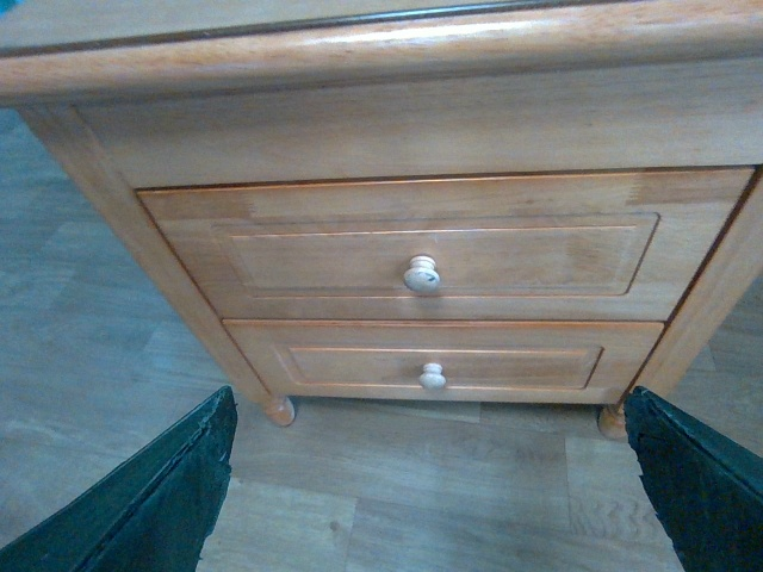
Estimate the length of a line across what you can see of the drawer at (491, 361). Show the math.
Actual size ≈ 36.6 cm
Edge pixels: (248, 359), (641, 363)
Apparent size = √((641 − 248)² + (363 − 359)²) = 393 px
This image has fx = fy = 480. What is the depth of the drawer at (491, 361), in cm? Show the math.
Depth = focal length × actual size ÷ apparent size = 480 × 36.6 ÷ 393 = 44.7 cm
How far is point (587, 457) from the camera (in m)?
0.556
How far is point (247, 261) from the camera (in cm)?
35.2
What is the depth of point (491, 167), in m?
0.263
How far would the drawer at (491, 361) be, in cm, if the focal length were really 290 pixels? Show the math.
Depth = focal length × actual size ÷ apparent size = 290 × 36.6 ÷ 393 = 27.0 cm
